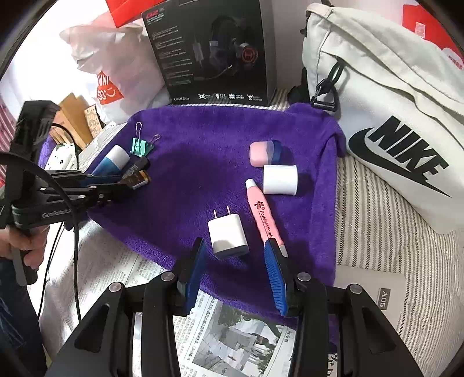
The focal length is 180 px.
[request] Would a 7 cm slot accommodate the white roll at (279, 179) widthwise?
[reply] yes
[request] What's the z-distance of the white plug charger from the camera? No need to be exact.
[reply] 13 cm
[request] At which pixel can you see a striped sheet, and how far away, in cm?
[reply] (377, 232), 14 cm
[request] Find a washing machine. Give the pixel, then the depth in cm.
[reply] I'd need a view that shows the washing machine, and this one doesn't.
